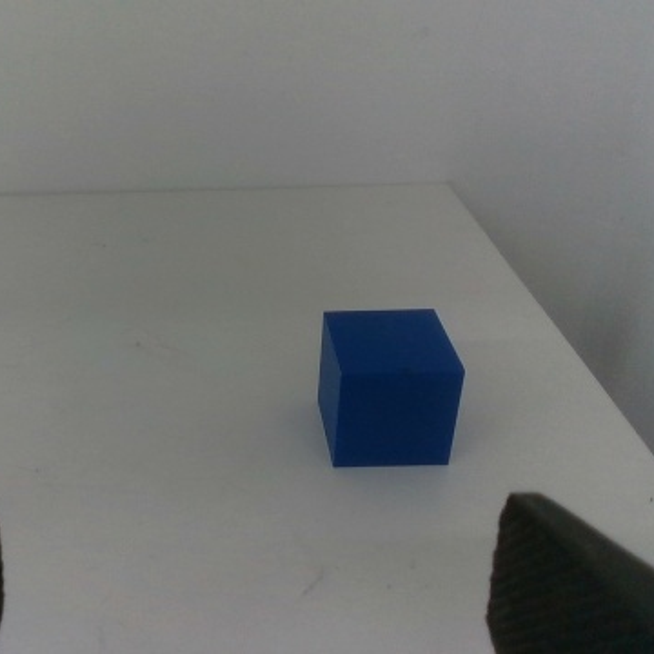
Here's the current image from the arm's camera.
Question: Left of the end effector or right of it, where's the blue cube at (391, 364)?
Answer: That's right.

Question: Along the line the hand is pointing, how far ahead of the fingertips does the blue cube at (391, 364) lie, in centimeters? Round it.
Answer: Close to 22 cm.

